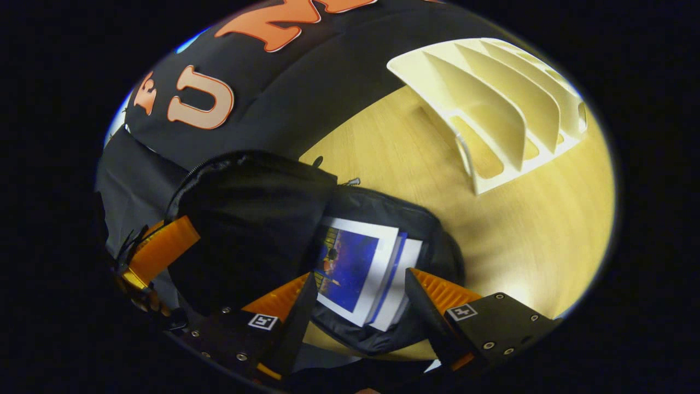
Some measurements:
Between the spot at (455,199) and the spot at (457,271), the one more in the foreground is the spot at (457,271).
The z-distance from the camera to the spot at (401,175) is 34 cm.
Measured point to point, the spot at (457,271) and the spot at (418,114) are 41 cm apart.
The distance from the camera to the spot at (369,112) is 52 cm.
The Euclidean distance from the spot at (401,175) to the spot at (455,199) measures 13 cm.
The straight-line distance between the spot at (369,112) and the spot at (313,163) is 29 cm.
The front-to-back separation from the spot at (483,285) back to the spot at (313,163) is 44 cm.
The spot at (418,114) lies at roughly 38 cm from the camera.
